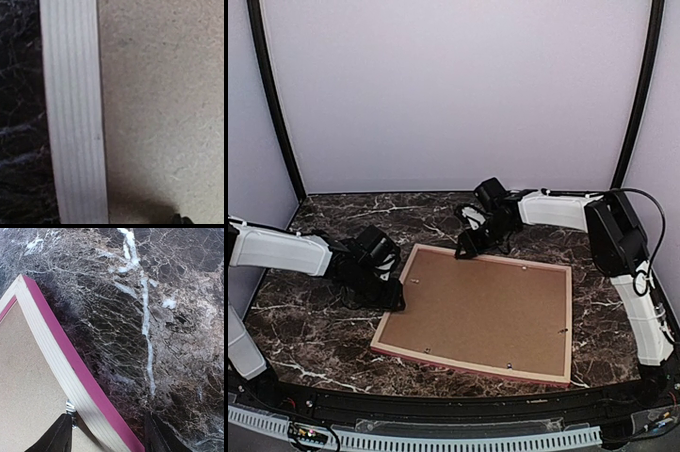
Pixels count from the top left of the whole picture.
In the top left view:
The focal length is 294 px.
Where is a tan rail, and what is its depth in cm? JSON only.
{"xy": [70, 84], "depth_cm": 7.7}
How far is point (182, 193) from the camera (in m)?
0.096
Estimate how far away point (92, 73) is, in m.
0.078
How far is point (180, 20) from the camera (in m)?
0.088
